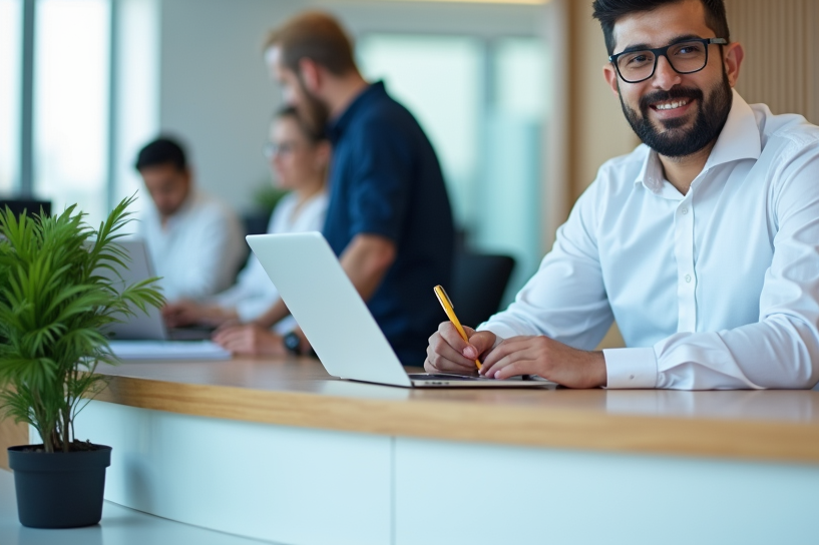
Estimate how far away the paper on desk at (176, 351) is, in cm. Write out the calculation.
Endpoints: (111, 350), (226, 350)
Real size ≈ 26.9 cm
Size in pixels = 226 − 111 = 115 px
Focal length ≈ 1190 px
Distance = focal length × real size / size in pixels = 1190 × 26.9 / 115 = 278.4 cm
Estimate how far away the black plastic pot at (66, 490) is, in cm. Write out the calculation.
Endpoints: (9, 464), (110, 464)
Real size ≈ 16.2 cm
Size in pixels = 110 − 9 = 101 px
Distance = focal length × real size / size in pixels = 1190 × 16.2 / 101 = 190.9 cm
